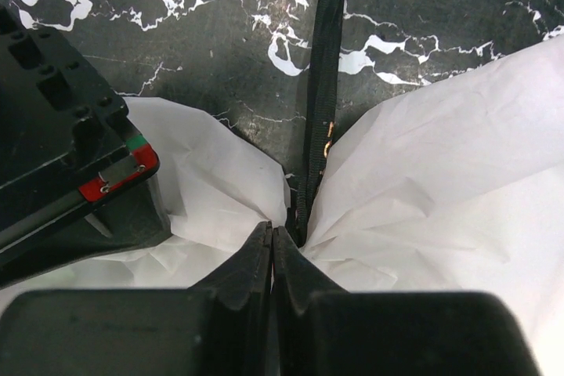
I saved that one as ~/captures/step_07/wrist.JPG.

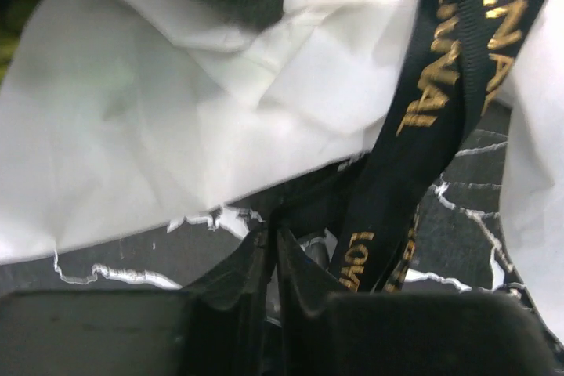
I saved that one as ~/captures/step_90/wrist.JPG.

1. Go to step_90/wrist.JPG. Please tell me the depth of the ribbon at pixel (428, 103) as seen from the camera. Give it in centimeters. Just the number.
9.4
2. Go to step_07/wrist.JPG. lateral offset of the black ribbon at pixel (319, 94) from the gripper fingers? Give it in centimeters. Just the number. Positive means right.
2.3
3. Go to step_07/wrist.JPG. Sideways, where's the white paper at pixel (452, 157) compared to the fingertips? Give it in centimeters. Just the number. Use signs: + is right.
5.5
